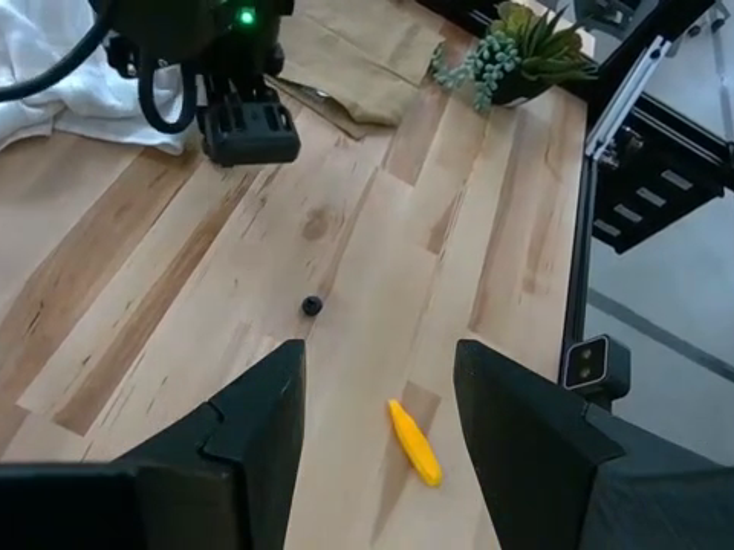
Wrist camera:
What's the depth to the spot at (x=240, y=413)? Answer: 2.7 inches.
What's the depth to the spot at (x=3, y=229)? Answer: 13.0 inches.
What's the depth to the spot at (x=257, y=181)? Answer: 17.0 inches.
